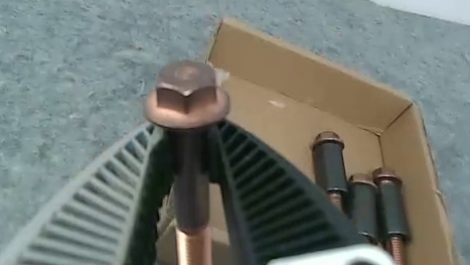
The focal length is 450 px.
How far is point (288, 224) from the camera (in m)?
0.086
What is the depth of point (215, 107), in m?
0.108
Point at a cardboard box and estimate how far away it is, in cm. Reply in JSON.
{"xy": [288, 94], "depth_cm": 33.6}
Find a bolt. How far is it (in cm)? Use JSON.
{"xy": [396, 227], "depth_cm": 26.8}
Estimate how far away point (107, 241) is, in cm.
8.3
